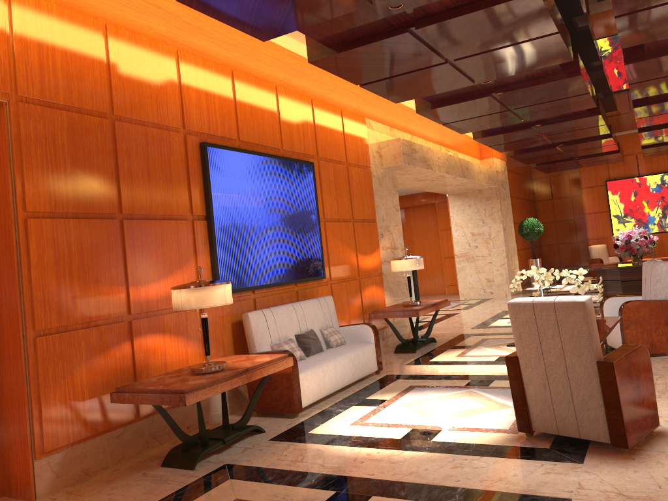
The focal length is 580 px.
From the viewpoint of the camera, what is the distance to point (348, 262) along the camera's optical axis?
7.79 m

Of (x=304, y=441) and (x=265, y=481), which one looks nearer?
(x=265, y=481)

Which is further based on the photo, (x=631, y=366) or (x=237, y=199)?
(x=237, y=199)

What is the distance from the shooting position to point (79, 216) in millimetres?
4260

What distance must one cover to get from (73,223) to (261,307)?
230cm

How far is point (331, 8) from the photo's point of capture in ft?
14.7

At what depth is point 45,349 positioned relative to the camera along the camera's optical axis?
3884 mm

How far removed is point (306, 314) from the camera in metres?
6.21

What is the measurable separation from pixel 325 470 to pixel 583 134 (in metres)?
9.71

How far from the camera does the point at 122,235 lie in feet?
15.0

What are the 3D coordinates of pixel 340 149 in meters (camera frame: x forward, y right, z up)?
(7.98, 0.09, 1.08)

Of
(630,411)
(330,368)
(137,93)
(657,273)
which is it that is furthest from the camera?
(657,273)

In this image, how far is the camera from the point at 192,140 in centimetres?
539

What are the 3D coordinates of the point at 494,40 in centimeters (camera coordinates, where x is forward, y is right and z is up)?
(556, 154, 180)

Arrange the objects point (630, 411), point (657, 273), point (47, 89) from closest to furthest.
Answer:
1. point (630, 411)
2. point (47, 89)
3. point (657, 273)

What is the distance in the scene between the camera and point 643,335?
597cm

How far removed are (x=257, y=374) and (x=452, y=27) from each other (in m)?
3.39

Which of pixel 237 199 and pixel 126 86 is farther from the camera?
pixel 237 199

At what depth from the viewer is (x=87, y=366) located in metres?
4.15

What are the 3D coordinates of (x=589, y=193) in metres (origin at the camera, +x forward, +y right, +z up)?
(17.77, 7.85, 1.04)

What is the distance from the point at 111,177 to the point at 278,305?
2423 millimetres

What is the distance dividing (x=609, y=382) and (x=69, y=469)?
3590 millimetres

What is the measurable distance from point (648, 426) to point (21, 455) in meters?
4.05
